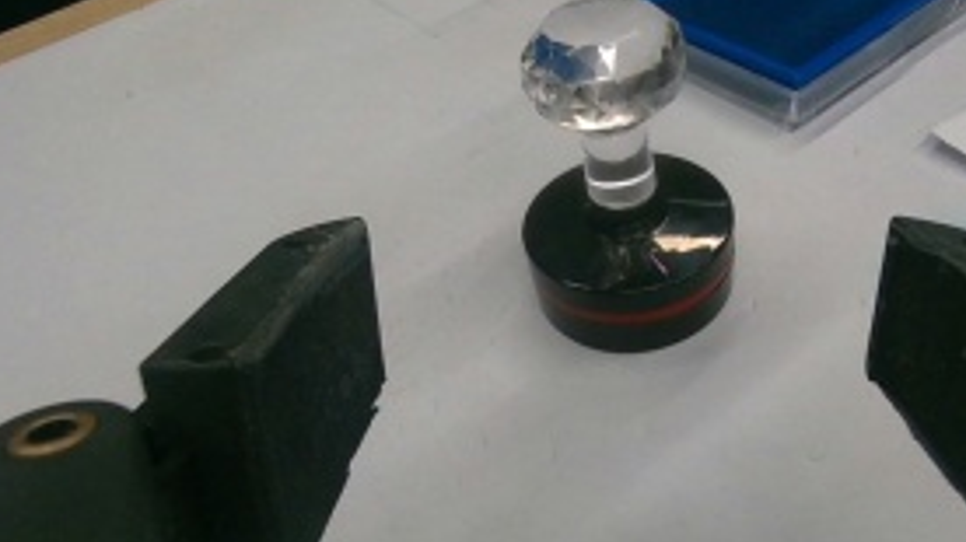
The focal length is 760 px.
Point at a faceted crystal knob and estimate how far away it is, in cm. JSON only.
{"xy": [607, 47], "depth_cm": 14.7}
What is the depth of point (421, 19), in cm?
32.2
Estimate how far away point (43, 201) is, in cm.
26.6
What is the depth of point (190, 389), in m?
0.072
